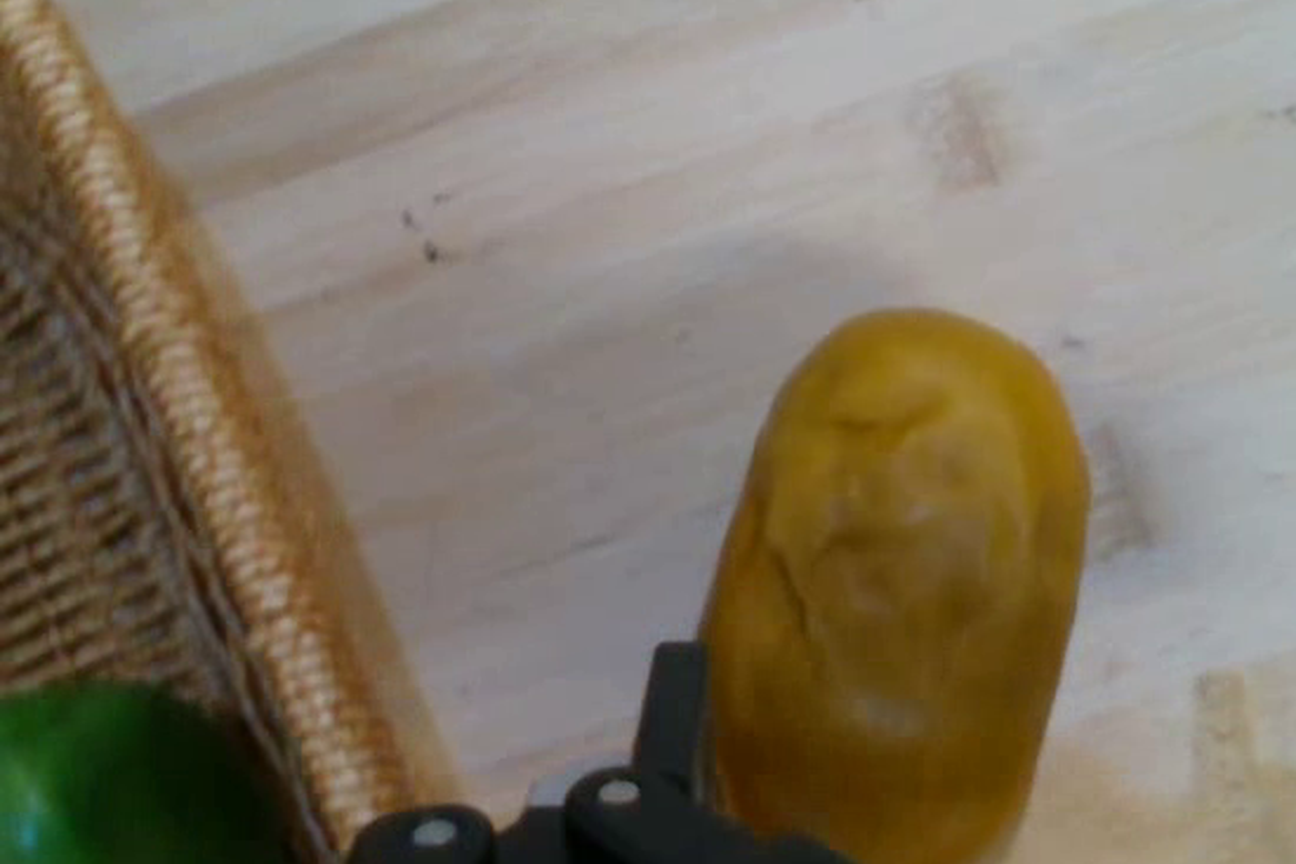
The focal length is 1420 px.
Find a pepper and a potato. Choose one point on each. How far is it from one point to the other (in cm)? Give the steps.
Pepper: at (118, 858), depth ≈ 18.7 cm
Potato: at (896, 575), depth ≈ 19.7 cm
Gap across the image ≈ 10.8 cm
Depth gap = 19.7 − 18.7 = 1.0 cm
Straight-line distance = √(gap across the image² + depth gap²) = √(10.8² + 1.0²) = 10.8 cm
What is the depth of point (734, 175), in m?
0.27
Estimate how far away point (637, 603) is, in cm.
26.0
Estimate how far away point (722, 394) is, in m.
0.26
